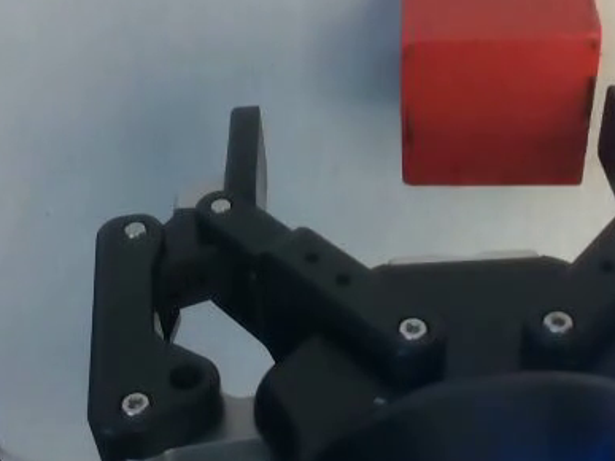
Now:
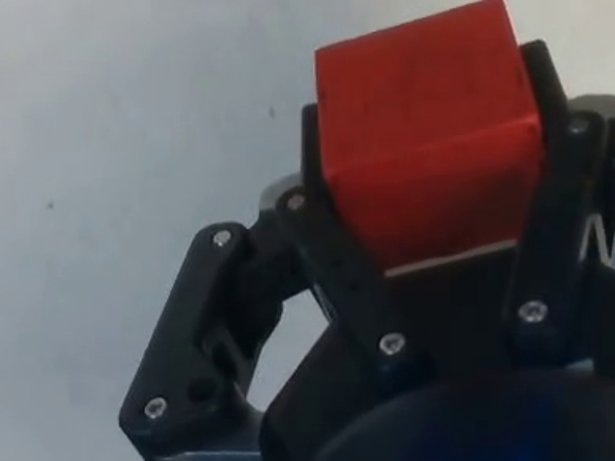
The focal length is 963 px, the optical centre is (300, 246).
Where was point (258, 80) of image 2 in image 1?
out of view
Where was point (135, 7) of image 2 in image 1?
out of view
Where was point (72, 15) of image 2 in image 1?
out of view
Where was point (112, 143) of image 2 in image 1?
out of view
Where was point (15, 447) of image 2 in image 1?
[120, 195]
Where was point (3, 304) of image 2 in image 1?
out of view
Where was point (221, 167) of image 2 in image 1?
out of view
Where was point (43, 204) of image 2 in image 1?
out of view
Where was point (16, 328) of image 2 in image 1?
out of view
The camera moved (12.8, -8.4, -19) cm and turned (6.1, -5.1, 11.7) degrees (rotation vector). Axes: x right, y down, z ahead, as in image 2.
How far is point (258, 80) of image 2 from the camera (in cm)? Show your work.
In image 1: out of view, so can't triangulate
Estimated depth ~ 40.4 cm
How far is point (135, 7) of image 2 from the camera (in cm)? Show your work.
In image 1: out of view, so can't triangulate
Estimated depth ~ 38.6 cm
